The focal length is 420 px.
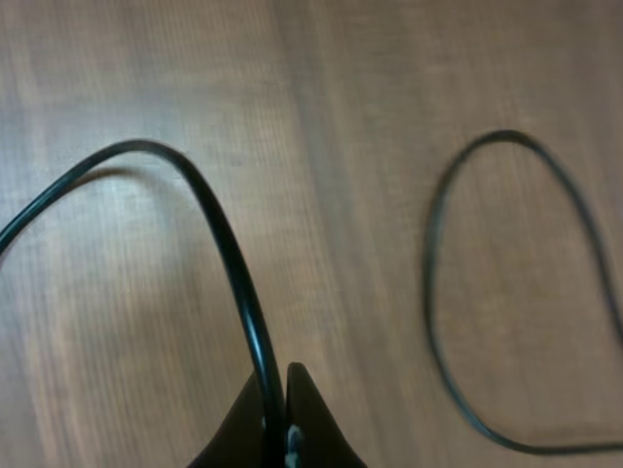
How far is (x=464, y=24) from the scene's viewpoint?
193 mm

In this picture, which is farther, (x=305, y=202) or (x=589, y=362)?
(x=589, y=362)

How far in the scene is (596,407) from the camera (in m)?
0.209

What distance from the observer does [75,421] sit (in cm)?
13.6

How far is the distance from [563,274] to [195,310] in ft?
0.560

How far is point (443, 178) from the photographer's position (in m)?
0.186

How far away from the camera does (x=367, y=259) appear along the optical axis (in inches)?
6.80

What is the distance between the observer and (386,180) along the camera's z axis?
6.96 inches

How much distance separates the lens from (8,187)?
131 mm

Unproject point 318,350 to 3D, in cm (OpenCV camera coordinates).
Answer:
(0.3, 4.5, 16.4)

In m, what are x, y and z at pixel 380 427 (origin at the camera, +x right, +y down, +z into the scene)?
(0.028, 0.078, 0.172)

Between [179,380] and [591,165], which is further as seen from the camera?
[591,165]

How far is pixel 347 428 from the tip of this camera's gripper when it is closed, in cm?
8.6

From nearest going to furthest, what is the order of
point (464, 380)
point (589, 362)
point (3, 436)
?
point (3, 436), point (464, 380), point (589, 362)

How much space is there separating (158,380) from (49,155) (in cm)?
8.6

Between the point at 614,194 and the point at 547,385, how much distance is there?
0.101m

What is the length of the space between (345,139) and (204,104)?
57 millimetres

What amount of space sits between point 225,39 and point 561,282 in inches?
7.27

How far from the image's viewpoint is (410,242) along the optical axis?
179mm

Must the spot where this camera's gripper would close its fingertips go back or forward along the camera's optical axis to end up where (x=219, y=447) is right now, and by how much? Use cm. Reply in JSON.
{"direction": "back", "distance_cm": 3.7}

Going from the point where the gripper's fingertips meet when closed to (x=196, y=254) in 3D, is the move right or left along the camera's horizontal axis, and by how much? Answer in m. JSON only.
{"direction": "left", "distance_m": 0.035}

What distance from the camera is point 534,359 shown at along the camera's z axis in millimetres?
198

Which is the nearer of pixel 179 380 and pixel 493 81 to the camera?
pixel 179 380

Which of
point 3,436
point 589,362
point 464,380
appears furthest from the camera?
point 589,362

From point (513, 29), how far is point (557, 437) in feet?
0.626

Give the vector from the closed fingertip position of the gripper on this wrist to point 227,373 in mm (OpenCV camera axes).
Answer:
(-24, 17, 57)

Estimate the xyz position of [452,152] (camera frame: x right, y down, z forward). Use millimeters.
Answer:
(61, -35, 188)
